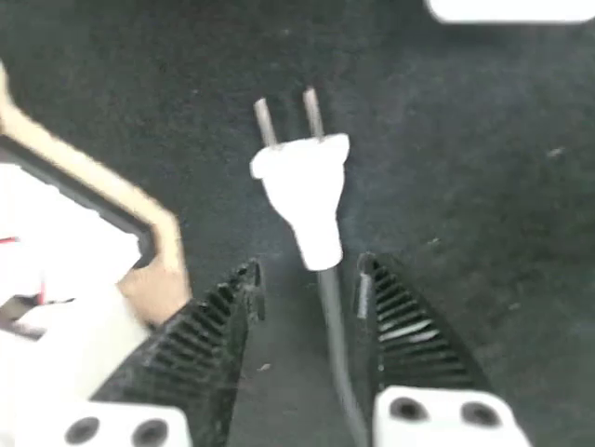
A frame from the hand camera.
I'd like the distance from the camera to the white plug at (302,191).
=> Looks like 114 millimeters.
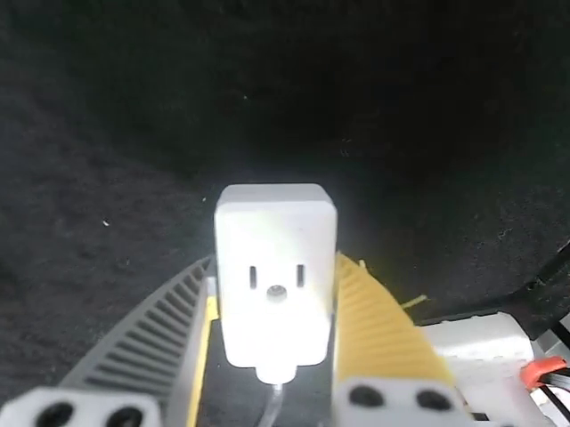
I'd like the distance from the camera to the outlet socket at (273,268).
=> Looks like 110 millimeters.
